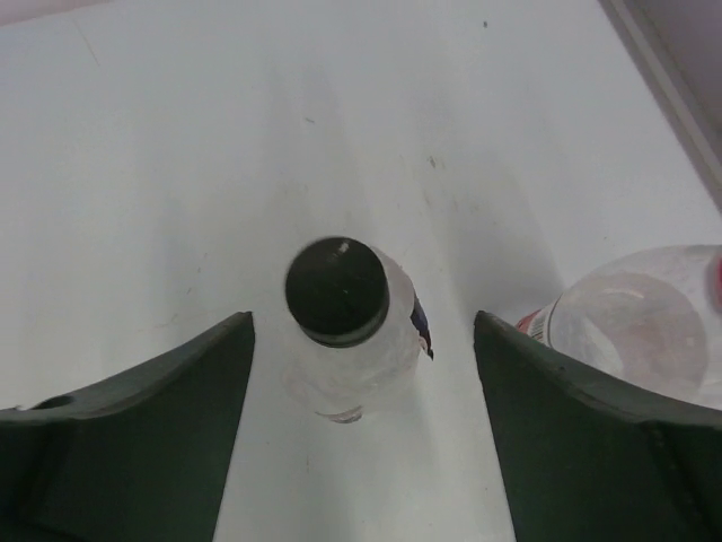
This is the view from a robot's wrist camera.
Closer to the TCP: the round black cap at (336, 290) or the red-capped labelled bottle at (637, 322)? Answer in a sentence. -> Closest is the round black cap.
